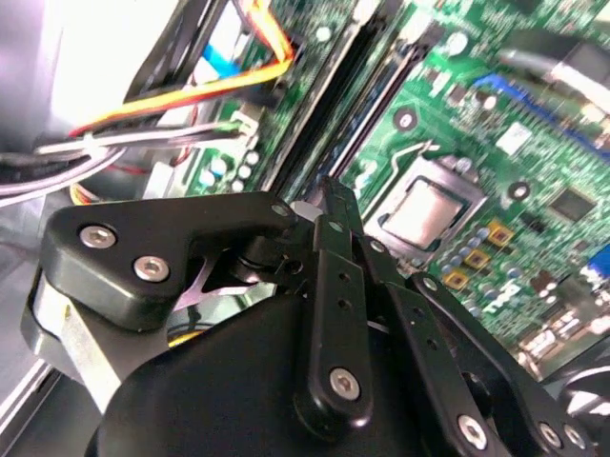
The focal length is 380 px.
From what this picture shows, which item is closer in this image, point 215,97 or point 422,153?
point 215,97

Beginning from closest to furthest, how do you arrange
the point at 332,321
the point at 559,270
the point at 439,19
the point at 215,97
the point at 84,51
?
the point at 332,321 → the point at 215,97 → the point at 439,19 → the point at 84,51 → the point at 559,270

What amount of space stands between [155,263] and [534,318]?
0.836 ft

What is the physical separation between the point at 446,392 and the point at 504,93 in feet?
0.501

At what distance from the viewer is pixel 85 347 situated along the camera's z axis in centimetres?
7.1

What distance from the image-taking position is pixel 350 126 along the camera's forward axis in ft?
0.604

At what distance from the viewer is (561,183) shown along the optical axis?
0.646 ft

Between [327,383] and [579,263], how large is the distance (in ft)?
0.737

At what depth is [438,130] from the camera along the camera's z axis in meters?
0.186

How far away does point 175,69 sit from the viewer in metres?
0.132

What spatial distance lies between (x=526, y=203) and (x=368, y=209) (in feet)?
0.283

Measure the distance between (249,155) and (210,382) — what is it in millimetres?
138

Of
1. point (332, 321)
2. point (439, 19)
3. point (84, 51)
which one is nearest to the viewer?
point (332, 321)

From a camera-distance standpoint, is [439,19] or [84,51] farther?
[84,51]

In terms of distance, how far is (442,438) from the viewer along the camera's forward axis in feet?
0.210

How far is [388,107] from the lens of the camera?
0.595 ft

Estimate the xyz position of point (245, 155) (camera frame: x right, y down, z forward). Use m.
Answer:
(-0.029, -0.035, 0.190)

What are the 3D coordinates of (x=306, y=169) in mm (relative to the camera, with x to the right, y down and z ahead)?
(1, -29, 197)

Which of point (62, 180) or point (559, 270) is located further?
point (559, 270)

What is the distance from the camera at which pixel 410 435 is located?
0.070 meters

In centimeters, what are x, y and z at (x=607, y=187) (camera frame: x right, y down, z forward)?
(16.0, -2.0, 19.7)

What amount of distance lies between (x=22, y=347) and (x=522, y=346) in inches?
11.01

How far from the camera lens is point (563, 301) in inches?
8.91
